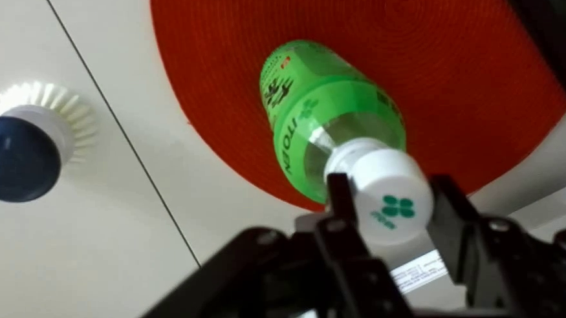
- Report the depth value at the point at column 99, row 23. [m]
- Depth: 0.347 metres.
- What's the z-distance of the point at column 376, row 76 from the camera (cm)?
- Around 38.0 centimetres.
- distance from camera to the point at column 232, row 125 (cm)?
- 38.4 centimetres or so.
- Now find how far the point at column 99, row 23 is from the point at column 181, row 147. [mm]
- I'd say 109 millimetres.
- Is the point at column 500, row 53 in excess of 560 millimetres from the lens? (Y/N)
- N.
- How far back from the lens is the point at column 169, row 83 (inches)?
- The point at column 169, row 83 sits about 14.5 inches away.
